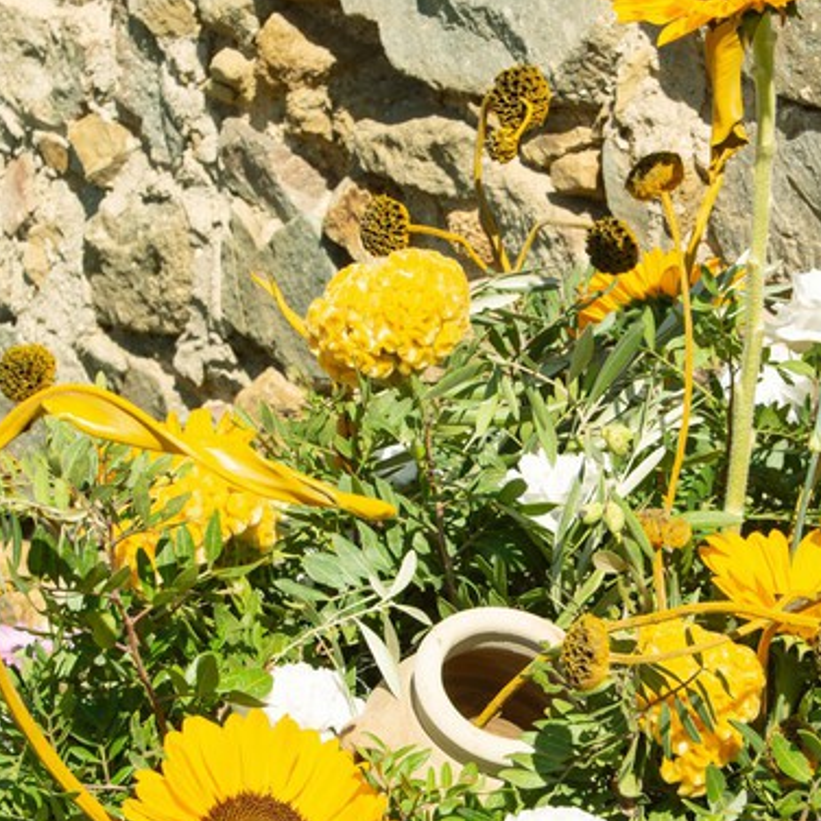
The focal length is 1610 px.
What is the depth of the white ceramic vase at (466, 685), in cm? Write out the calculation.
Edges: (484, 606), (422, 776)
True size ≈ 13.1 cm
Size in pixels = sqrt((484 - 422)^2 + (776 - 606)^2) = 181 px
Distance = focal length * true size / size in pixels = 1610 * 13.1 / 181 = 116.5 cm
